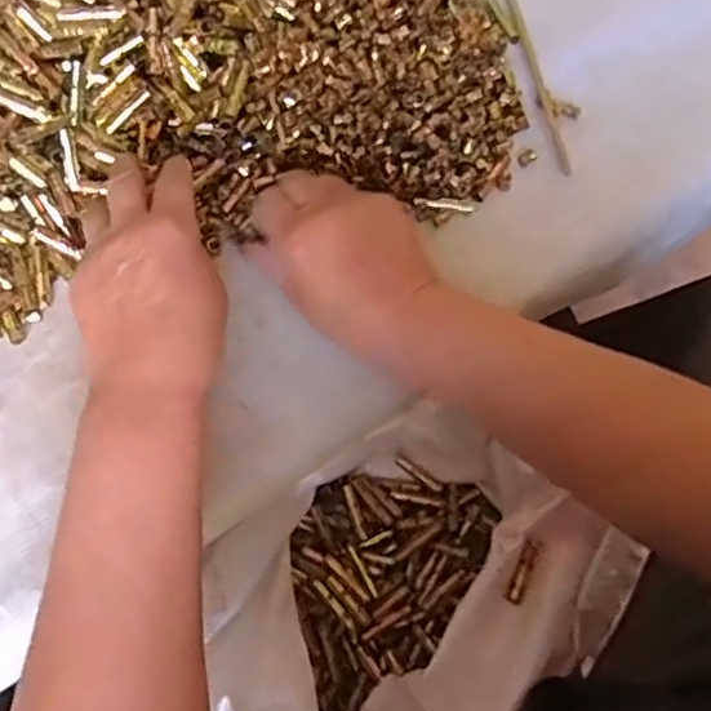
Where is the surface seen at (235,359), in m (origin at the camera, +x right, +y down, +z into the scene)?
(-0.077, 0.001, 0.481)

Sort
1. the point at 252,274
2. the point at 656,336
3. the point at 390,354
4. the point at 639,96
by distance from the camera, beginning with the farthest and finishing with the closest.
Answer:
the point at 656,336
the point at 639,96
the point at 252,274
the point at 390,354

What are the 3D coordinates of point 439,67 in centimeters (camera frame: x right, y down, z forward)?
(5.4, -18.9, 49.2)

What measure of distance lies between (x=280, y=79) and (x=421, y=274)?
16.4 cm

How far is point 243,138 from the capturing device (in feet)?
1.581

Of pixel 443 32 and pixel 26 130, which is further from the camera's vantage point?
pixel 443 32

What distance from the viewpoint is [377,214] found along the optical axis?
1.397 ft

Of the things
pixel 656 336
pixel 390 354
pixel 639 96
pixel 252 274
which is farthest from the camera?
pixel 656 336

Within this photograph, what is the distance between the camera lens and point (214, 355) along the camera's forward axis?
0.385 meters

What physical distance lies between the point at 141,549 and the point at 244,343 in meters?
0.175

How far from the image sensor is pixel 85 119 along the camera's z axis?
0.458 meters

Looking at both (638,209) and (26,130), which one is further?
(638,209)

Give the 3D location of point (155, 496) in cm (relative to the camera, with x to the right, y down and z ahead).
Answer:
(-8.9, 6.1, 33.9)

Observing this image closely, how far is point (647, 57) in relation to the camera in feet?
1.811

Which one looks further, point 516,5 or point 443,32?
point 516,5

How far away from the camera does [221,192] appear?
19.15 inches

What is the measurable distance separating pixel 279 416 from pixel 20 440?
0.516ft

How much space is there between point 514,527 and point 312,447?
13.9 centimetres

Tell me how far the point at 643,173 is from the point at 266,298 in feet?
0.913

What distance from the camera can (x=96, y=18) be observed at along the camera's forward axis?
0.428 m

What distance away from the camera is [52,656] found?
31.4 cm

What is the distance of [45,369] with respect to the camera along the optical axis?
0.457m

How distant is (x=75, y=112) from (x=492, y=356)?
29.2 cm
